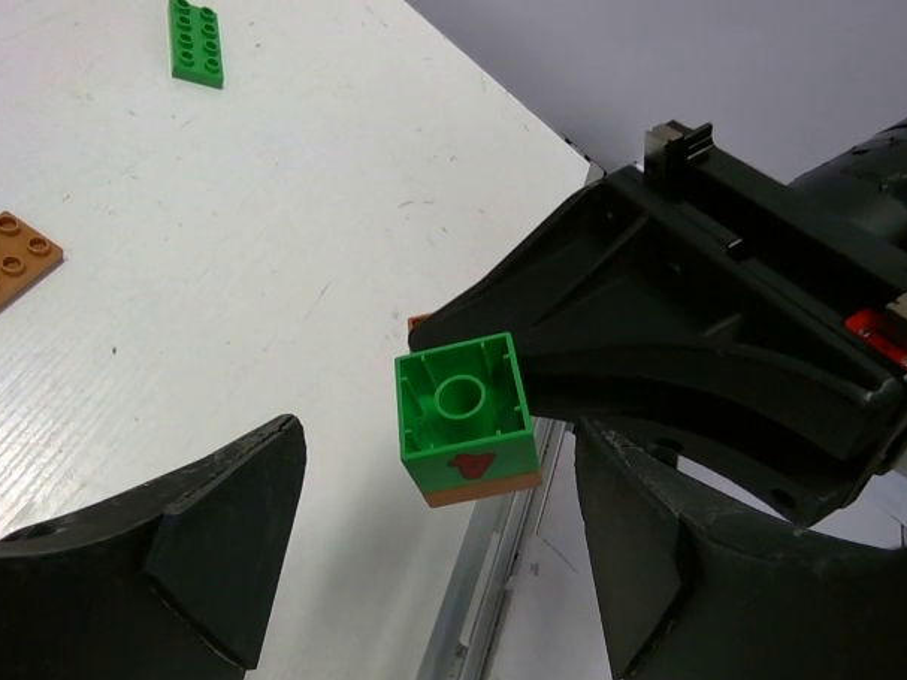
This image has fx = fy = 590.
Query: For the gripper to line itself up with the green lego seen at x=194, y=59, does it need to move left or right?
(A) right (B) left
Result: B
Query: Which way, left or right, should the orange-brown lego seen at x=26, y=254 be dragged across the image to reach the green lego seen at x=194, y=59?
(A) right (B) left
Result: A
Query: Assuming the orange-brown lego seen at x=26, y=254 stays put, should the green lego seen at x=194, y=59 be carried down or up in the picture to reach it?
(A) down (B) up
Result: A
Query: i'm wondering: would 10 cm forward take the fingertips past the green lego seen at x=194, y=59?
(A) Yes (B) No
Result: B
